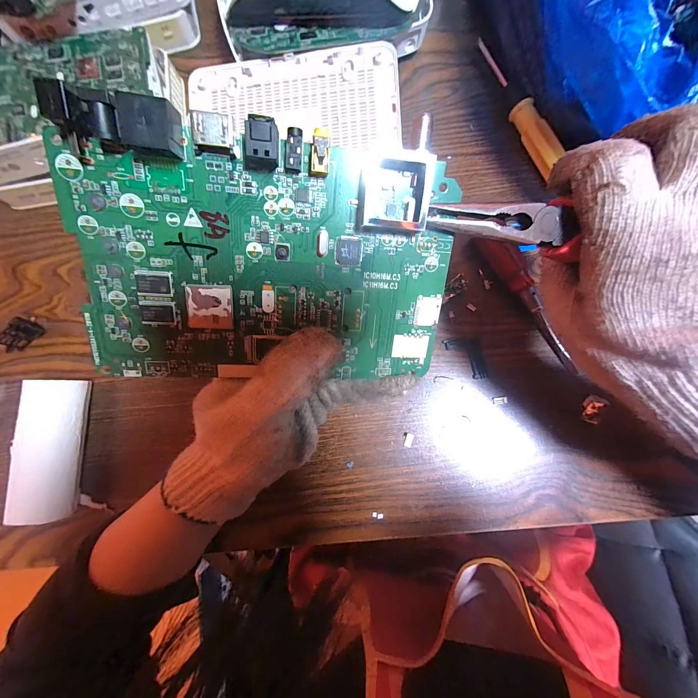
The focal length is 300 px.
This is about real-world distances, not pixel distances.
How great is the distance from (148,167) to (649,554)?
2.186ft

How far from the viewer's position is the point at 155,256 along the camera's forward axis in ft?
0.412

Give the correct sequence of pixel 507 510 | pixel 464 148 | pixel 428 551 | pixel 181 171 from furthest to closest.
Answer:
pixel 428 551 > pixel 464 148 > pixel 507 510 > pixel 181 171

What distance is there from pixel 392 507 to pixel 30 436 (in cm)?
28.1

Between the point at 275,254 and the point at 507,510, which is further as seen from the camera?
the point at 507,510

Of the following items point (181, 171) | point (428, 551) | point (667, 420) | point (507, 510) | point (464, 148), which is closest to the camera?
point (181, 171)

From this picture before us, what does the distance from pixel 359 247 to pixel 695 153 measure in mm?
133

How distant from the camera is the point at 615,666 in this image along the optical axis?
1.029ft

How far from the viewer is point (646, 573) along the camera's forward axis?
406mm

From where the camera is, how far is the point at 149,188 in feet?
0.382

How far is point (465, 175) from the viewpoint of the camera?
0.892 ft

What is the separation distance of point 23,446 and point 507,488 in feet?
1.219

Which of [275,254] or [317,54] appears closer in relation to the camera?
[275,254]

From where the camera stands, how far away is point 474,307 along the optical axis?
0.253 m

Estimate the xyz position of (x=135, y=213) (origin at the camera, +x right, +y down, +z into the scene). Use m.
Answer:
(-0.086, -0.054, 0.119)

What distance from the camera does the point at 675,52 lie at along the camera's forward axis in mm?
180

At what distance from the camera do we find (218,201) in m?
0.122

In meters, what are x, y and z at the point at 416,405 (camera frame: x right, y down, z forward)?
(0.056, 0.047, 0.247)

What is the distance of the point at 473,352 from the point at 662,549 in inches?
17.19

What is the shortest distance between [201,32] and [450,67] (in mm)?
251

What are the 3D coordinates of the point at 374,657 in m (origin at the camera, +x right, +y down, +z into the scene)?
(0.015, 0.182, 0.174)

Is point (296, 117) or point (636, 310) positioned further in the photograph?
point (296, 117)

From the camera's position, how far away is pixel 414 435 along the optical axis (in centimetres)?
24.2
